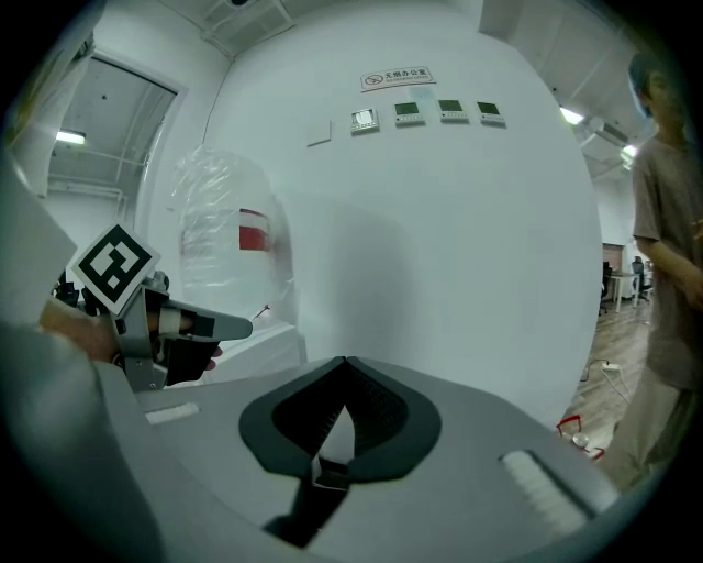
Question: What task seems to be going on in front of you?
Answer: No clear task is visible, as the gripper is pointed at a white wall and doesn't seem to be handling anything.

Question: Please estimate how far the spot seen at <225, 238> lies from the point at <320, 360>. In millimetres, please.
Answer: 426 mm

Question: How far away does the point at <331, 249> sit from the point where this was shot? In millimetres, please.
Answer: 450 mm

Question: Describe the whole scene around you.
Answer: My gripper faces a white wall in an indoor space, with a no-smoking sign and a row of small control panels mounted high up. On the left, a hand holds another device bearing a square marker, near a bulky object wrapped in clear plastic. On the right, a person in a brownish T-shirt and light trousers stands in front of an open room with a wood-look floor and office furniture.

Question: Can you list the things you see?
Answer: I see dark gripper fingers, a black-and-white square marker on a hand-held device, a plastic-wrapped white object with a red label, a wall sign, wall-mounted control panels and a person.

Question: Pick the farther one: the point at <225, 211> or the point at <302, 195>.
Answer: the point at <302, 195>

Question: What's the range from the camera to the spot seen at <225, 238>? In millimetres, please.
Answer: 309 mm

